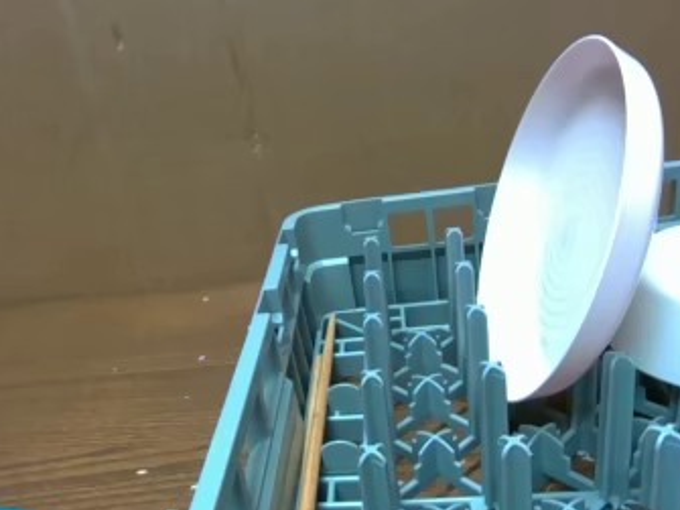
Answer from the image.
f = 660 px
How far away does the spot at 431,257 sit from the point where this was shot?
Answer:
Approximately 49.0 centimeters.
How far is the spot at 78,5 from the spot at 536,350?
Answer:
Estimated: 46.7 centimeters.
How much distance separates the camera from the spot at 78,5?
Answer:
Its depth is about 55.7 centimeters.
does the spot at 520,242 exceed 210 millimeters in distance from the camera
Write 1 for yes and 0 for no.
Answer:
1
